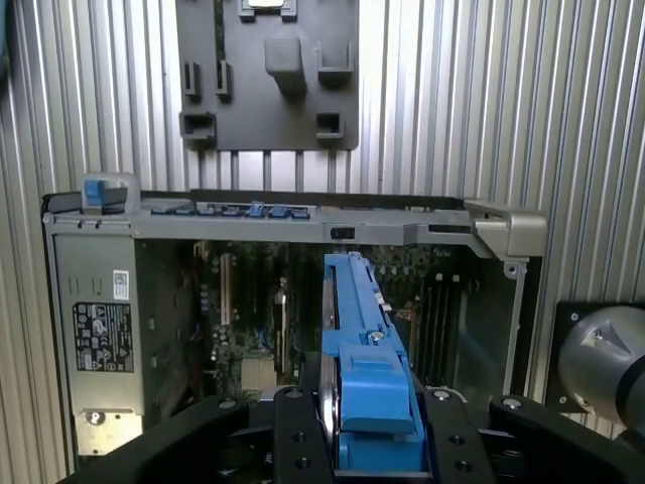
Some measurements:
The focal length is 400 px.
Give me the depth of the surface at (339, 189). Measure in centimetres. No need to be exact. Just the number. 49
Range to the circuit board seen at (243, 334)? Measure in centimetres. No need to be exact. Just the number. 51
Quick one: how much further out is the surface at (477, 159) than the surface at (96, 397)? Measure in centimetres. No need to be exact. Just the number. 13
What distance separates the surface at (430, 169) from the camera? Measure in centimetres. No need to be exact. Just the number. 49
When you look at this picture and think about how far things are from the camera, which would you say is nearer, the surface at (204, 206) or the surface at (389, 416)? surface at (389, 416)
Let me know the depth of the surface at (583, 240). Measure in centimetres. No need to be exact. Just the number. 51
